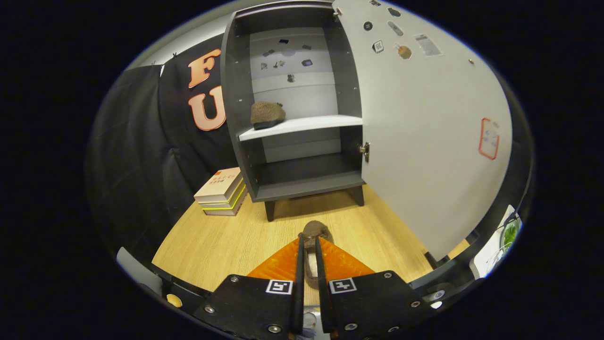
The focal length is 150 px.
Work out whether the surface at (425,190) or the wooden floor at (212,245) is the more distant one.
The wooden floor at (212,245) lies farther out.

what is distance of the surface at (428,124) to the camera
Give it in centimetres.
Approximately 15.5 centimetres.

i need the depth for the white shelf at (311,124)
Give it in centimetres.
About 34.8 centimetres.

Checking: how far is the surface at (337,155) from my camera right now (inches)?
It's roughly 24.8 inches from the lens.

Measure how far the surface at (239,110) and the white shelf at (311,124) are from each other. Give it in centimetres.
Approximately 20.7 centimetres.

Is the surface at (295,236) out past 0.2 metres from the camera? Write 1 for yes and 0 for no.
1

